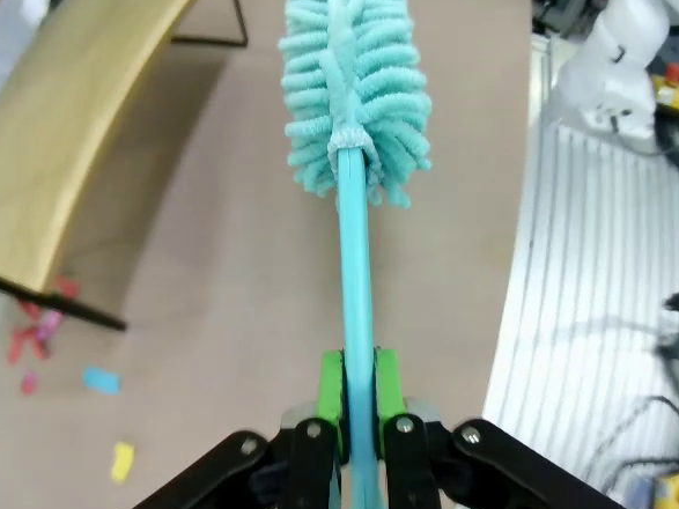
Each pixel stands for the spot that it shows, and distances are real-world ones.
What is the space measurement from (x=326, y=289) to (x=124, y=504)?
0.338 metres

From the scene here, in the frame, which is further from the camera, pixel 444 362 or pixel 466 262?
pixel 466 262

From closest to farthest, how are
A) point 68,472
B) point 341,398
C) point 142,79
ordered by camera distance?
point 341,398
point 142,79
point 68,472

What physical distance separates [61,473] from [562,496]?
523 millimetres

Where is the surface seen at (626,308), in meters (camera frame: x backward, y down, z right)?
(-0.565, 0.087, 0.464)

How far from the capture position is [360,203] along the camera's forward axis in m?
0.142

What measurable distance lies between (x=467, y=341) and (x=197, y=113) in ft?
1.397

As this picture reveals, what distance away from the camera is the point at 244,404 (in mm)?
403

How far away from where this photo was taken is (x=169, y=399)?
0.402 metres

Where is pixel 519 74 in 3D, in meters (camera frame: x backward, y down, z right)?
(-0.523, -0.255, 0.257)

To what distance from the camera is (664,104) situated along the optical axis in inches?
24.72

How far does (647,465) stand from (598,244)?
14.90 inches

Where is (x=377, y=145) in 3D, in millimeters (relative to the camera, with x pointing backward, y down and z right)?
(-161, -43, 15)

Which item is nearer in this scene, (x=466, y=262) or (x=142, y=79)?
(x=142, y=79)

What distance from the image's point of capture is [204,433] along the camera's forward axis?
0.393 m

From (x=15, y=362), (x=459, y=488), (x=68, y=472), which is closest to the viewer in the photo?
(x=459, y=488)

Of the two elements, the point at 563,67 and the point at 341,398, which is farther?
the point at 563,67

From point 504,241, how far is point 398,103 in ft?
1.136

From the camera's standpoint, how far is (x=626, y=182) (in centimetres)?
63.3

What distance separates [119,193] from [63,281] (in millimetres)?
132

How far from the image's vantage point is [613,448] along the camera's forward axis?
0.496 meters

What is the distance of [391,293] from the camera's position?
1.430 feet

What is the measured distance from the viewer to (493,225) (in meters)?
0.458
